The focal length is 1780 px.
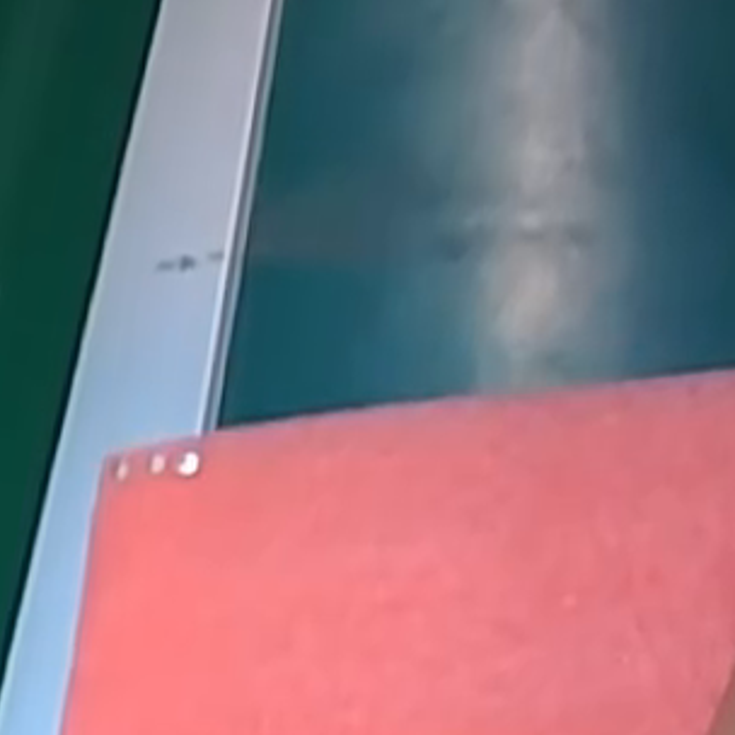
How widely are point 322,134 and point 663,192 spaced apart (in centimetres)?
10.1

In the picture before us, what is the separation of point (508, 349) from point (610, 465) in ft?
0.22

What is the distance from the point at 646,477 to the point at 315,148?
0.520 feet

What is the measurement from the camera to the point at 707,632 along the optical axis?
0.37m

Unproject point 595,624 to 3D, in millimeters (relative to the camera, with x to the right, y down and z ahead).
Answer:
(49, 55, 379)

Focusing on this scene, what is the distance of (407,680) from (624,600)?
5.0cm

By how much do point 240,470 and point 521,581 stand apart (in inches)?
2.97

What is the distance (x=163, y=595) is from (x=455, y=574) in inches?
2.65

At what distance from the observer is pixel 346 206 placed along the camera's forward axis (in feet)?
1.62

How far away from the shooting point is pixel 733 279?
1.516 feet

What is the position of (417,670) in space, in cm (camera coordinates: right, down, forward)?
(1.1, 6.5, 38.0)

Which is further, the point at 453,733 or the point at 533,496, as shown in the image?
the point at 533,496

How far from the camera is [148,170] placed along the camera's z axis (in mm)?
722

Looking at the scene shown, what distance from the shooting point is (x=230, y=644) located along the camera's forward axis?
39.3 cm

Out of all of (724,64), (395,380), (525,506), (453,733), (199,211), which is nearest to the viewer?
(453,733)

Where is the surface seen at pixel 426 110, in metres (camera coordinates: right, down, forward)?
(0.018, -0.076, 0.521)

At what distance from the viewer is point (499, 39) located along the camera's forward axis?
1.774ft

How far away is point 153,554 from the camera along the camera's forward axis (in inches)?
16.37

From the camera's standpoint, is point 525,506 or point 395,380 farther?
point 395,380

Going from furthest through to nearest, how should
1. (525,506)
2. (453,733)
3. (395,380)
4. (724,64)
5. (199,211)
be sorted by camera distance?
(199,211), (724,64), (395,380), (525,506), (453,733)

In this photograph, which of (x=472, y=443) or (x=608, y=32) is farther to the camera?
(x=608, y=32)

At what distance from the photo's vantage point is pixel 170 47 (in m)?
0.67

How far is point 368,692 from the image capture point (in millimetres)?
379
